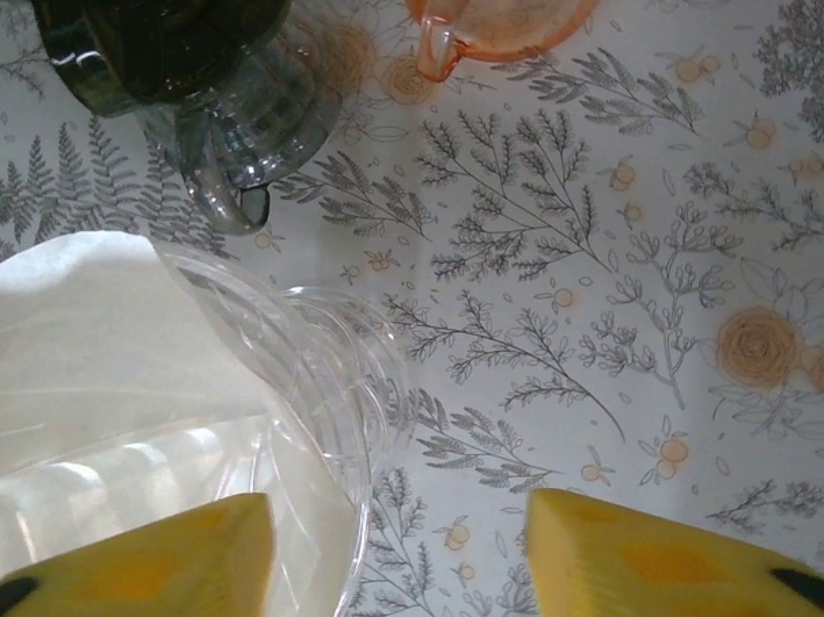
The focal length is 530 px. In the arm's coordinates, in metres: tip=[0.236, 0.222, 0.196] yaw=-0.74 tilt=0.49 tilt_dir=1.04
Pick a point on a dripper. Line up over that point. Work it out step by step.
Dripper: pixel (159, 44)
Where the gripper would land: (433, 397)
Gap right in the picture ≈ -0.089 m
Gap up in the picture ≈ 0.134 m
Picture right, in the arm's axes = (cos(yaw), sin(yaw)) = (cos(-0.74), sin(-0.74)) = (0.738, -0.674)
Picture up, in the arm's axes = (-sin(yaw), cos(yaw)) = (0.674, 0.738)
Move = gap right × picture right + gap up × picture up = -0.089 × (0.738, -0.674) + 0.134 × (0.674, 0.738) = (0.025, 0.159) m
New position = tip + move = (0.236, 0.222) + (0.025, 0.159) = (0.261, 0.381) m
Distance to move = √(0.025² + 0.159²) = 0.161 m
Lined up before moving (within 0.02 m)? 0.161 ≥ 0.02, so no
